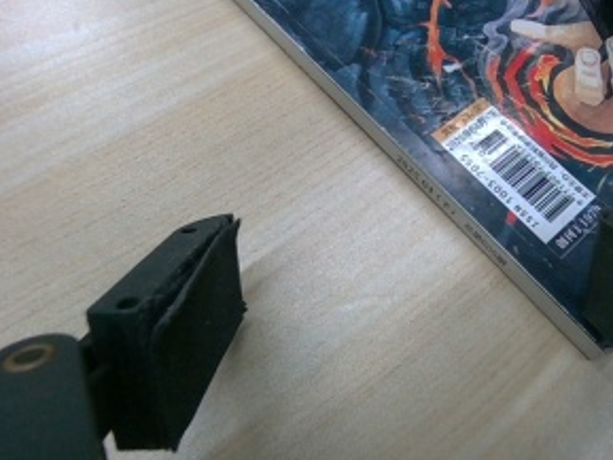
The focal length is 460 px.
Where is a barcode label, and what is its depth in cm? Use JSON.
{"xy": [503, 157], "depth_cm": 11.6}
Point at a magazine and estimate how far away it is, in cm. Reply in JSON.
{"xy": [554, 109], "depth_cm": 12.4}
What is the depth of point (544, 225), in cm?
10.9
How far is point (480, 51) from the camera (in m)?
0.13
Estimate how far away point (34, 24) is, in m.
0.14
